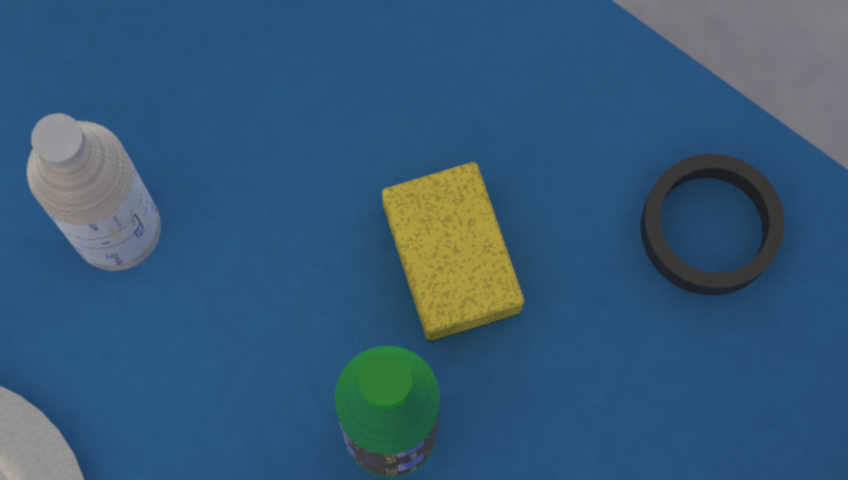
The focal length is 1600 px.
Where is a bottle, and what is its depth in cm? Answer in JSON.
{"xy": [92, 192], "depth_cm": 98.2}
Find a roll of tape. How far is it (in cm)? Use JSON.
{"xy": [735, 177], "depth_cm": 112.9}
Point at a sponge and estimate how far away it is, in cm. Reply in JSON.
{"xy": [452, 252], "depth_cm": 109.2}
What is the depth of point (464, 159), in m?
1.148
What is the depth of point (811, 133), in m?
1.499
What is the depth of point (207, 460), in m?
1.090
